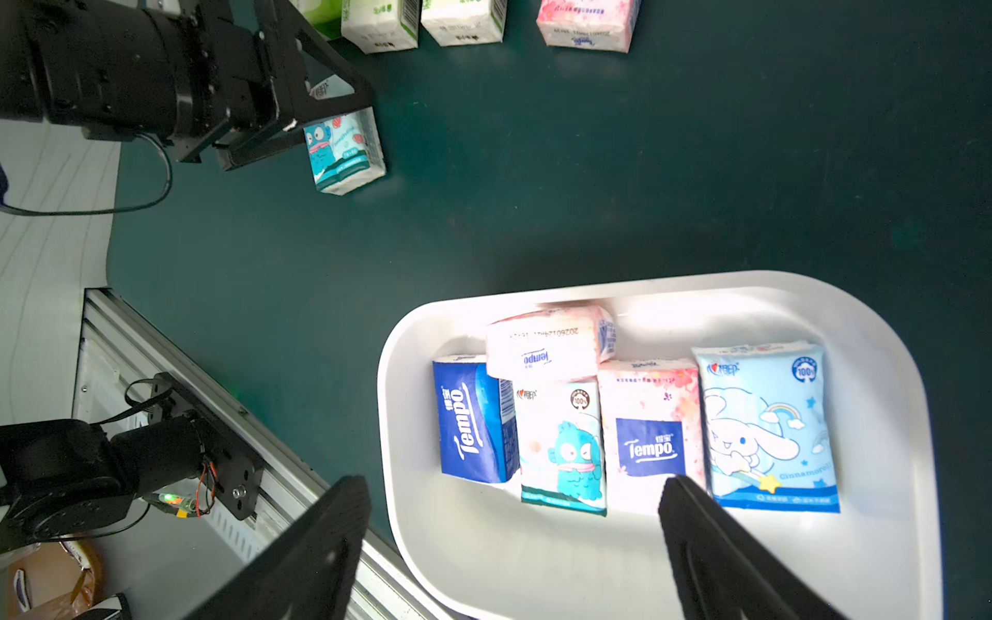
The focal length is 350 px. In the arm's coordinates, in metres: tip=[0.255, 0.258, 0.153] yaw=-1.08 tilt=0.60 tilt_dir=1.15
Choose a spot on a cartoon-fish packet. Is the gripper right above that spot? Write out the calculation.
Cartoon-fish packet: at (564, 445)
Spot straight below the gripper: (586, 402)
Offset right in the image ≈ -0.012 m
Offset up in the image ≈ -0.024 m
Image right, in the arm's axes = (cos(yaw), sin(yaw)) = (cos(-1.08), sin(-1.08)) = (0.471, -0.882)
Image up, in the arm's axes = (-sin(yaw), cos(yaw)) = (0.882, 0.471)
Move = offset right × image right + offset up × image up = -0.012 × (0.471, -0.882) + (-0.024) × (0.882, 0.471) = (-0.027, -0.001) m
Target = tip + move = (0.255, 0.258) + (-0.027, -0.001) = (0.228, 0.257) m
Distance to move = √((-0.027)² + (-0.001)²) = 0.027 m
Lined up (within 0.02 m)? 0.027 ≥ 0.02, so no
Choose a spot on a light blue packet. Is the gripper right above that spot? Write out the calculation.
Light blue packet: at (768, 423)
Spot straight below the gripper: (586, 402)
Offset right in the image ≈ 0.086 m
Offset up in the image ≈ -0.001 m
Image right, in the arm's axes = (cos(yaw), sin(yaw)) = (cos(-1.08), sin(-1.08)) = (0.471, -0.882)
Image up, in the arm's axes = (-sin(yaw), cos(yaw)) = (0.882, 0.471)
Move = offset right × image right + offset up × image up = 0.086 × (0.471, -0.882) + (-0.001) × (0.882, 0.471) = (0.040, -0.076) m
Target = tip + move = (0.255, 0.258) + (0.040, -0.076) = (0.295, 0.182) m
Distance to move = √(0.040² + (-0.076)²) = 0.086 m
Lined up (within 0.02 m)? 0.086 ≥ 0.02, so no
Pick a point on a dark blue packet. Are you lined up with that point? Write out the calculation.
Dark blue packet: at (473, 423)
Spot straight below the gripper: (586, 402)
Offset right in the image ≈ -0.070 m
Offset up in the image ≈ -0.019 m
Image right, in the arm's axes = (cos(yaw), sin(yaw)) = (cos(-1.08), sin(-1.08)) = (0.471, -0.882)
Image up, in the arm's axes = (-sin(yaw), cos(yaw)) = (0.882, 0.471)
Move = offset right × image right + offset up × image up = -0.070 × (0.471, -0.882) + (-0.019) × (0.882, 0.471) = (-0.050, 0.053) m
Target = tip + move = (0.255, 0.258) + (-0.050, 0.053) = (0.205, 0.311) m
Distance to move = √((-0.050)² + 0.053²) = 0.073 m
Lined up (within 0.02 m)? 0.073 ≥ 0.02, so no
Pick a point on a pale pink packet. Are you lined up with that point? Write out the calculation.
Pale pink packet: at (548, 342)
Spot straight below the gripper: (586, 402)
Offset right in the image ≈ -0.010 m
Offset up in the image ≈ 0.036 m
Image right, in the arm's axes = (cos(yaw), sin(yaw)) = (cos(-1.08), sin(-1.08)) = (0.471, -0.882)
Image up, in the arm's axes = (-sin(yaw), cos(yaw)) = (0.882, 0.471)
Move = offset right × image right + offset up × image up = -0.010 × (0.471, -0.882) + 0.036 × (0.882, 0.471) = (0.027, 0.026) m
Target = tip + move = (0.255, 0.258) + (0.027, 0.026) = (0.282, 0.284) m
Distance to move = √(0.027² + 0.026²) = 0.037 m
Lined up (within 0.02 m)? 0.037 ≥ 0.02, so no
